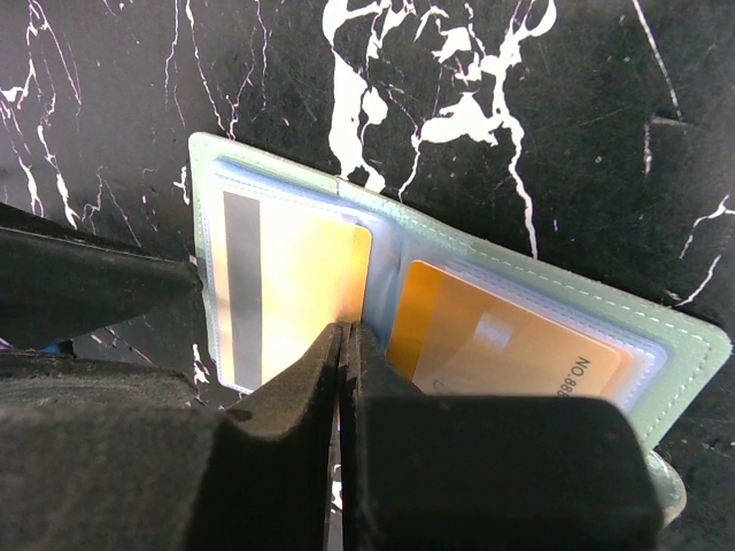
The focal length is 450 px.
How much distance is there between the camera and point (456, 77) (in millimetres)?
102

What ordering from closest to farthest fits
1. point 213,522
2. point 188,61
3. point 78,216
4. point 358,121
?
point 213,522, point 358,121, point 188,61, point 78,216

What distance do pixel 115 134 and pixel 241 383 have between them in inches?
4.49

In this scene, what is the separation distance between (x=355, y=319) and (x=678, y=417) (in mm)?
88

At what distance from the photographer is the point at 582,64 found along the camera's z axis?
8.8cm

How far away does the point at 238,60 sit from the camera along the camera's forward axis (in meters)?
0.132

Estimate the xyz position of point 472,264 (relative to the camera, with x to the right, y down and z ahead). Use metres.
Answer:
(0.026, -0.004, 0.115)

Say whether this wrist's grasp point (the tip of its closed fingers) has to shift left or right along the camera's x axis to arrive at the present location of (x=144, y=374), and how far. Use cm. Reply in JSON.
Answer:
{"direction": "left", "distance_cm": 5.5}

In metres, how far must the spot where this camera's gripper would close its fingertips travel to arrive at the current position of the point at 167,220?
0.096

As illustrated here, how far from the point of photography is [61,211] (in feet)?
0.788

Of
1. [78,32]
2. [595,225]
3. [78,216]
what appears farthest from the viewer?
[78,216]

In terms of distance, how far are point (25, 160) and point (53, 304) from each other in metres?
0.129

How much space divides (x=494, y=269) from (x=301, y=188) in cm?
6.1

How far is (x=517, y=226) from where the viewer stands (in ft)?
0.358

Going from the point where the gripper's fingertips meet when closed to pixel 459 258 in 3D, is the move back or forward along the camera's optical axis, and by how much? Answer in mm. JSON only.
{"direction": "back", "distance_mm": 33}

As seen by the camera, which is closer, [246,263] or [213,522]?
[213,522]

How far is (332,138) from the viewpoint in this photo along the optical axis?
0.416ft

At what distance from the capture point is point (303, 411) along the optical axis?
74 mm

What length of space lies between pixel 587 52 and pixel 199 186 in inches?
5.16

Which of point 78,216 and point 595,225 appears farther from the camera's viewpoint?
point 78,216

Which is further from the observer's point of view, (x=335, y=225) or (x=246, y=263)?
(x=246, y=263)

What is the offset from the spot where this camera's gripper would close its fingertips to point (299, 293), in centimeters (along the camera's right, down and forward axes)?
(-1.5, -1.2, 0.0)

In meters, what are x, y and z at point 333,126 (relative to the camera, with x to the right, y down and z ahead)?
(-0.010, -0.042, 0.125)

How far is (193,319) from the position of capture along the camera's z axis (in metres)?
0.214

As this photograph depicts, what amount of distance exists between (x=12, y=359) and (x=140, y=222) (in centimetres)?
10.2

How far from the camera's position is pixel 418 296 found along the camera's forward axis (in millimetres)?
125

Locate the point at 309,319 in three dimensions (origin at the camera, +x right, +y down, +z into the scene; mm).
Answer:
(-20, 13, 153)
